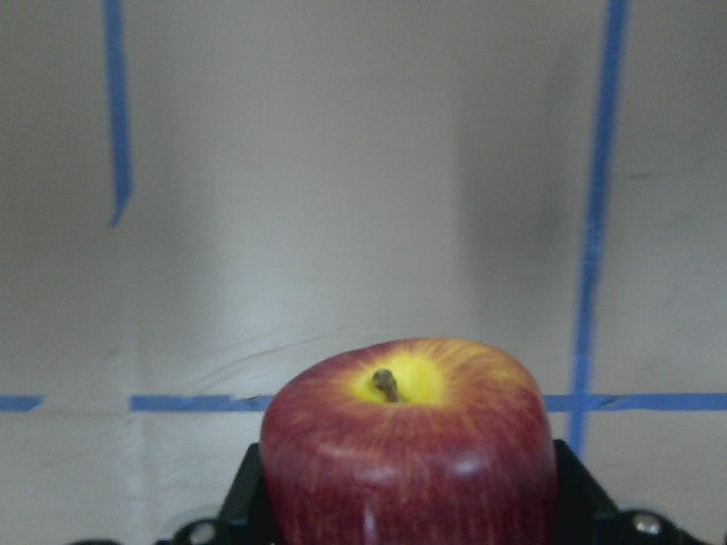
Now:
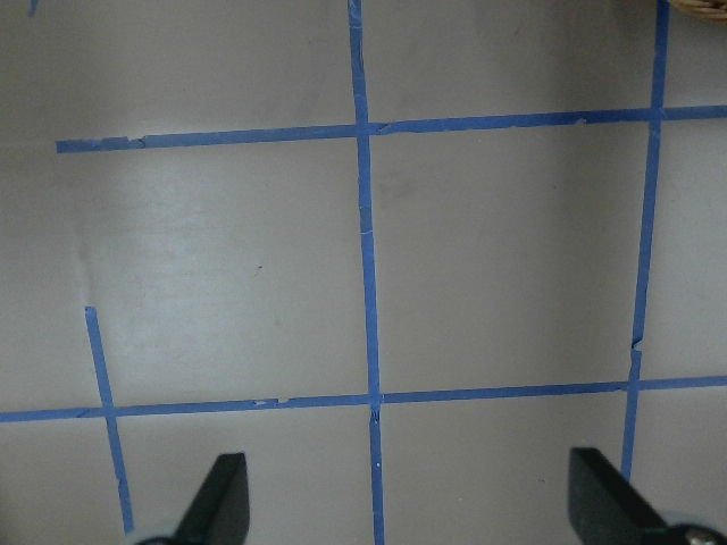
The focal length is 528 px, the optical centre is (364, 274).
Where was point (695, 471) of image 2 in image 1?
out of view
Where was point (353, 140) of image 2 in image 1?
[566, 416]
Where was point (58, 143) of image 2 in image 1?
[135, 396]
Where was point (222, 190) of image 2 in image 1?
hidden
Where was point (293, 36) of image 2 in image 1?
[493, 273]
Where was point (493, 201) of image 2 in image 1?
out of view
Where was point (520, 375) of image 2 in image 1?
out of view
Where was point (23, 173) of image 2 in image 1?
[81, 430]
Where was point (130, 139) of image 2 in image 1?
[237, 396]
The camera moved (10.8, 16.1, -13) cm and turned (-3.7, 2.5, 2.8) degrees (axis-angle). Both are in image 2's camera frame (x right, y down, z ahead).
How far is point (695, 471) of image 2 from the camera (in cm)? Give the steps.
In image 1: out of view, so can't triangulate
Depth ≈ 50.6 cm
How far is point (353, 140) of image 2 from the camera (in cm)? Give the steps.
In image 1: (566, 416)
Lens distortion: small
Without the rotation = (566, 416) rotated by (3.7, -2.5, -2.8) degrees = (543, 369)
Shift in y = 369 − 140 = 229 px
Pixels from centre = 369 − 274 = 95 px
Depth = (focal length × move down − pixels from centre × move ahead) ÷ shift = (528 × 16.1 − 95 × (-13)) ÷ 229 = (8500.8 − (-1235)) ÷ 229 = 9735.8 ÷ 229 = 42.5 cm
